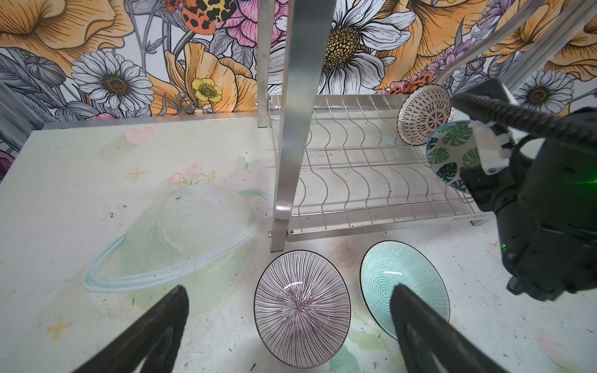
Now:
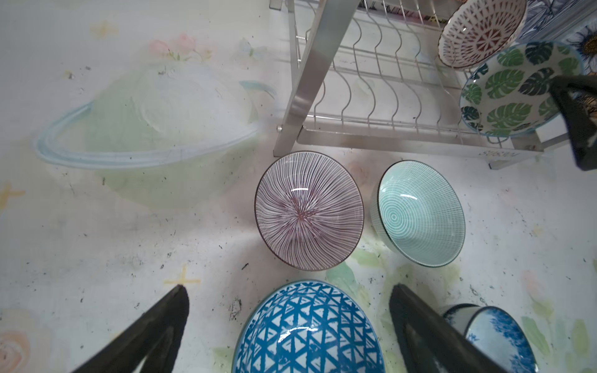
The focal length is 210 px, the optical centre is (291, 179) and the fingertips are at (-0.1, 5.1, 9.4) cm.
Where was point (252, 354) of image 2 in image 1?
out of view
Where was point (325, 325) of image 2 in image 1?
out of view
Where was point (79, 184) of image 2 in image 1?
[114, 307]
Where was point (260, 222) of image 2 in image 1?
[260, 323]
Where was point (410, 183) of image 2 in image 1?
[392, 259]
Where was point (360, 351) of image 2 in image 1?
out of view
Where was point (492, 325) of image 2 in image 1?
out of view
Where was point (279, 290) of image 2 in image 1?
out of view
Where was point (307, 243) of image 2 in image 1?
[307, 336]
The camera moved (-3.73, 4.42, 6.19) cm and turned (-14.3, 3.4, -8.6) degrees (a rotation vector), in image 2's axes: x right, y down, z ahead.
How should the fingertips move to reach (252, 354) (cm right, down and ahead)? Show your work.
In image 1: out of view, so can't triangulate
Depth ≈ 17.8 cm
Right of the camera ≈ -3.2 cm
Down from the camera ≈ 13.9 cm
Offset = (right, down, depth) − fingertips = (-3.2, 13.9, 17.8) − (-0.1, 5.1, 9.4) = (-3.1, 8.8, 8.4) cm
Would the fingertips close on that exact spot? no
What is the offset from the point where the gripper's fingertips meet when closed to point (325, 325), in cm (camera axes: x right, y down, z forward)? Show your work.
In image 1: out of view, so can't triangulate
Depth ≈ 20.8 cm
Right of the camera ≈ 3.4 cm
Down from the camera ≈ 13.5 cm
Offset = (right, down, depth) − fingertips = (3.4, 13.5, 20.8) − (-0.1, 5.1, 9.4) = (3.5, 8.4, 11.4) cm
Would the fingertips close on that exact spot? no
